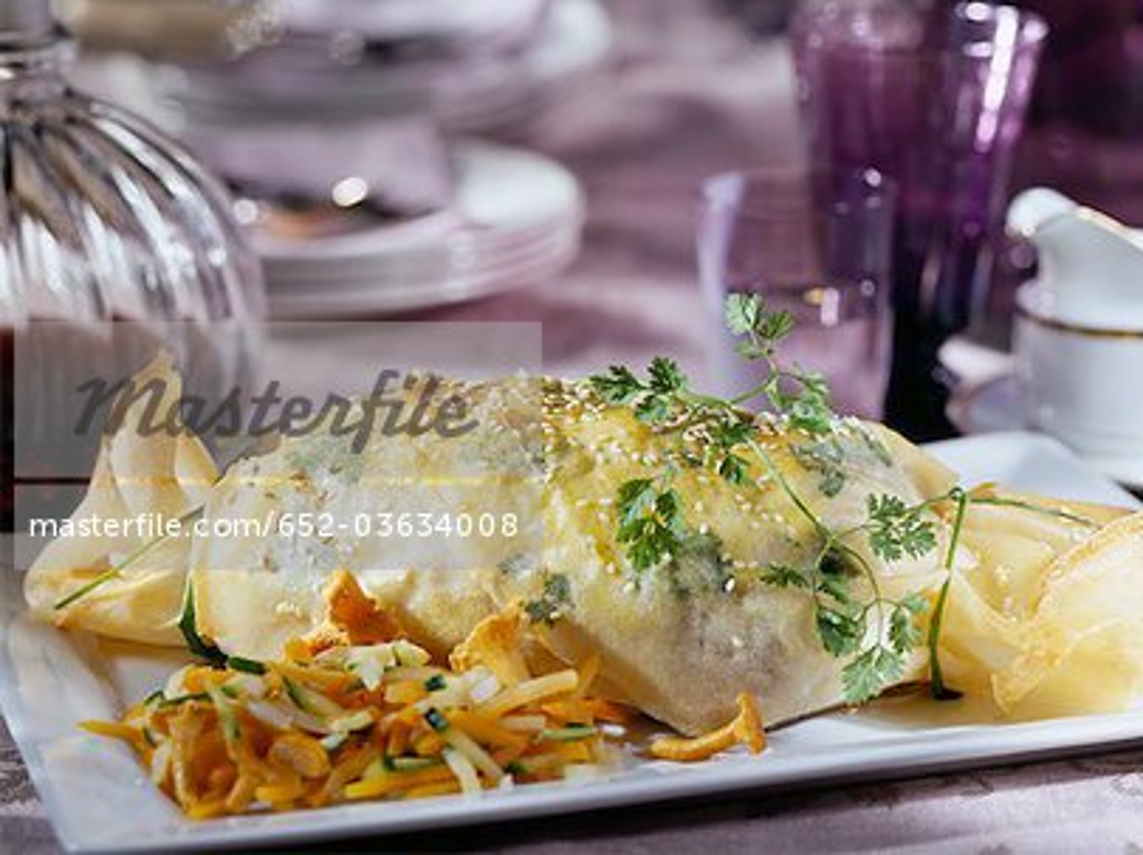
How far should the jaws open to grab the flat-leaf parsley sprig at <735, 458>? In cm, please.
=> 6
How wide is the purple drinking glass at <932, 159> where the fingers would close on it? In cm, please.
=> 6
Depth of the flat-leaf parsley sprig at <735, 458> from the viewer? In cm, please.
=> 85
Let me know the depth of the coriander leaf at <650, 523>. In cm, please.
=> 84
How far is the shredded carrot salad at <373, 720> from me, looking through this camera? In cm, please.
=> 81
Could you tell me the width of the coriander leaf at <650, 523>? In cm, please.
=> 2
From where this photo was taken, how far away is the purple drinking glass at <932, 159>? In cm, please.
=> 112
